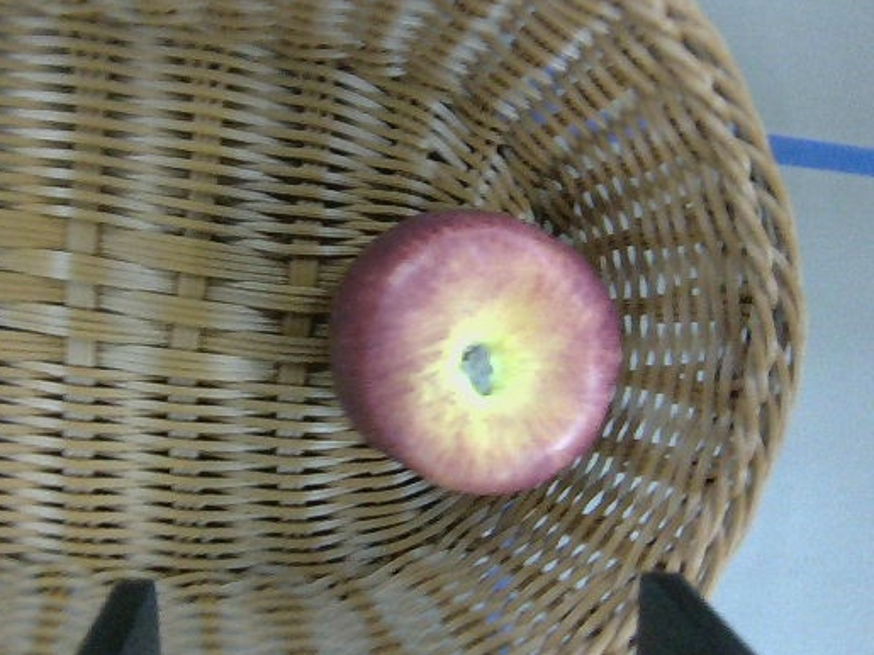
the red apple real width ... 7.8cm
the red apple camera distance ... 19.7cm
